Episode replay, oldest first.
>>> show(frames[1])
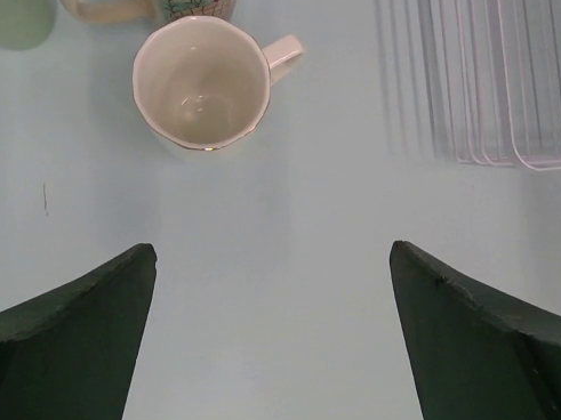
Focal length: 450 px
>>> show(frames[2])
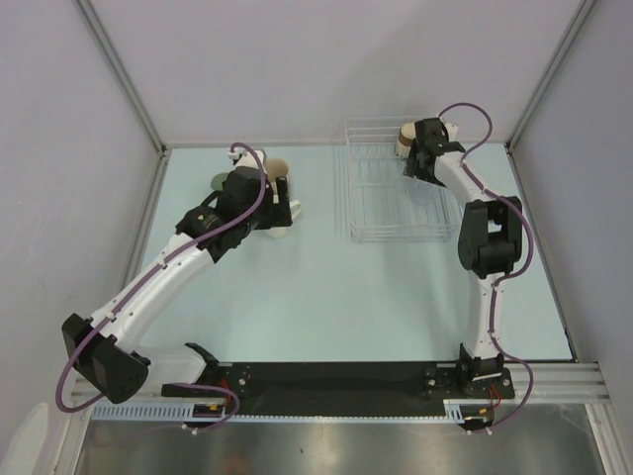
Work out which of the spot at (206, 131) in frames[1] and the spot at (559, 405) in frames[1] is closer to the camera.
Should be the spot at (559, 405) in frames[1].
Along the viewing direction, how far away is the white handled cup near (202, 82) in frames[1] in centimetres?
Its depth is about 35.3cm.
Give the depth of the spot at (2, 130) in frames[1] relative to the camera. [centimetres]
The depth is 35.2cm.
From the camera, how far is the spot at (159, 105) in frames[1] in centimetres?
It's about 31.1cm away.
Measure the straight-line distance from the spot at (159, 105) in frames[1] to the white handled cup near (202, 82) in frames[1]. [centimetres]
Around 5.5cm.
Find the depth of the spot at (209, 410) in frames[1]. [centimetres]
That's 37.2cm.
